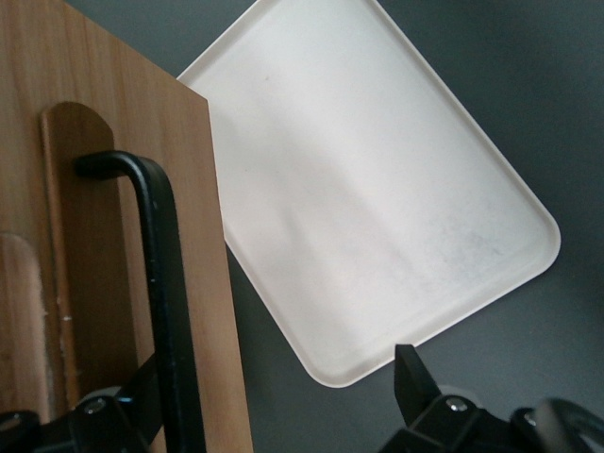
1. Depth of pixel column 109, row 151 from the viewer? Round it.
I'd estimate 13 centimetres.
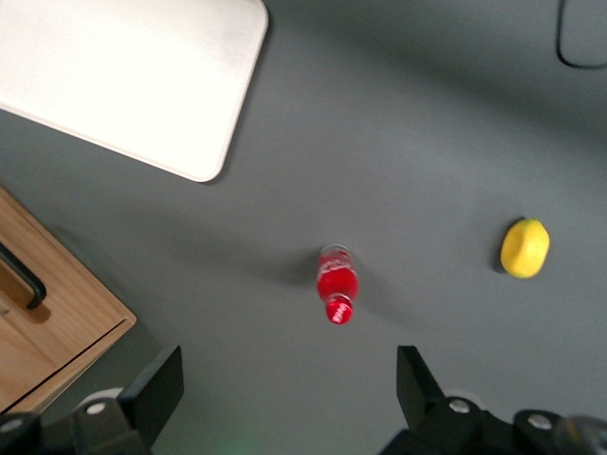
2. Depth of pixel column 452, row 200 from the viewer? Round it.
I'd estimate 54 centimetres.
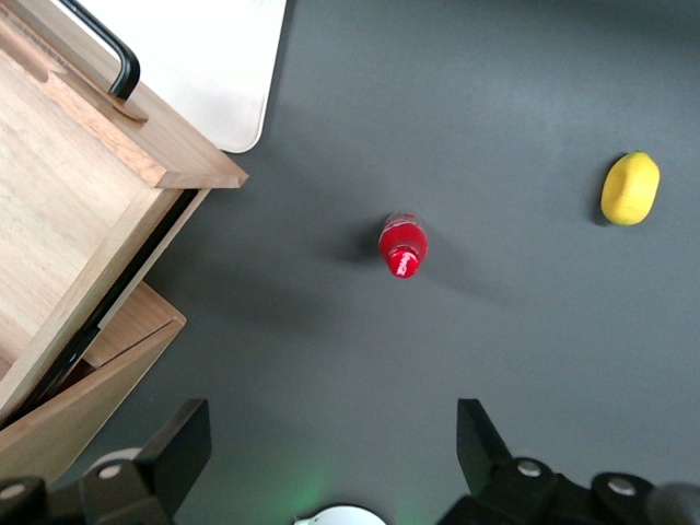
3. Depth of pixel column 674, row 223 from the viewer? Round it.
I'd estimate 53 centimetres.
